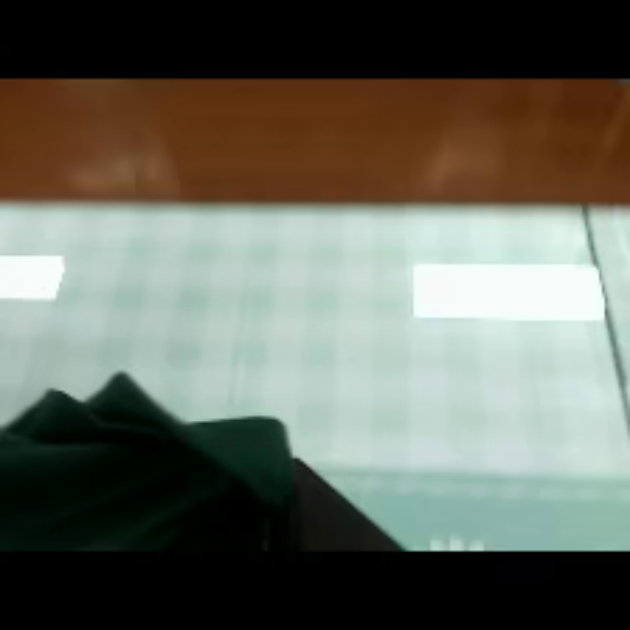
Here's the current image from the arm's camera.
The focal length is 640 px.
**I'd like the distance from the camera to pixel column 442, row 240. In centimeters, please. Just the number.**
79.0

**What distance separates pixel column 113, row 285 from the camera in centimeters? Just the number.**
78.7

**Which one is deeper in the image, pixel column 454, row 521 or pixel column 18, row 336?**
pixel column 18, row 336

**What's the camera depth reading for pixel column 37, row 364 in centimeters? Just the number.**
73.6

